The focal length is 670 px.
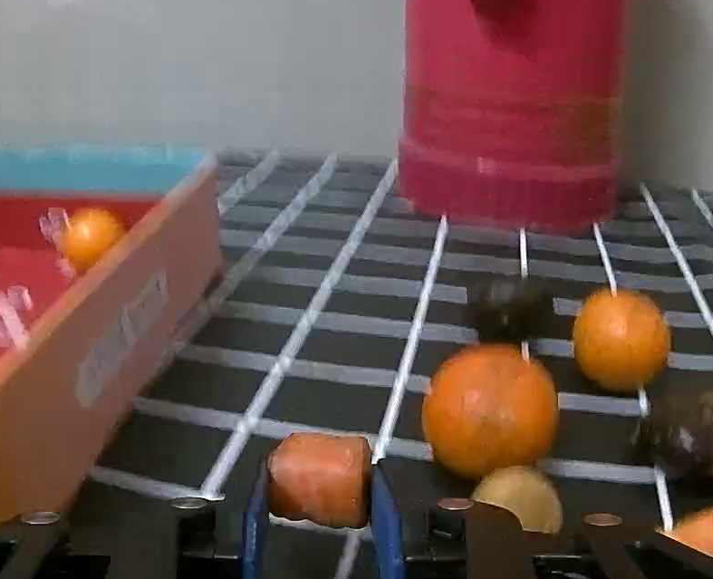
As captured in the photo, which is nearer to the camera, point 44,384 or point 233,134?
point 44,384

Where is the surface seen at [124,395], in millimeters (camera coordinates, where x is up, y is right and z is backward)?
(-36, -79, -220)

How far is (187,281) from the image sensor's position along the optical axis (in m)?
0.278

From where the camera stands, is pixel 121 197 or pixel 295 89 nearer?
pixel 121 197

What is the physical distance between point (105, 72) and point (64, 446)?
47.2cm

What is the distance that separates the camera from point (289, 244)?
1.188 feet

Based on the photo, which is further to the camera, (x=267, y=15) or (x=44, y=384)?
(x=267, y=15)

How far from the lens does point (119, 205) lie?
0.317 metres

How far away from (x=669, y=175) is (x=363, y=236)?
0.279m

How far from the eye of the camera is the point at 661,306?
30.3 cm

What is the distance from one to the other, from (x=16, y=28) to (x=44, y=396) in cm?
53.9

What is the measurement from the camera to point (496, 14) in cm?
33.7

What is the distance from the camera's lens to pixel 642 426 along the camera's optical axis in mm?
205

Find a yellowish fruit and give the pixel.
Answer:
[521,497]

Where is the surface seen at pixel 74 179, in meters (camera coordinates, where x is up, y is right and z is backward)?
(0.056, -0.141, -0.317)

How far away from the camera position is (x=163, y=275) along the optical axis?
0.246m

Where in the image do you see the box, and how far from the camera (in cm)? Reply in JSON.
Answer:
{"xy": [131, 321], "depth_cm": 22.0}

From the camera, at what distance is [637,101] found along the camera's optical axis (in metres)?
0.478

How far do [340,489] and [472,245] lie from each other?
262 mm
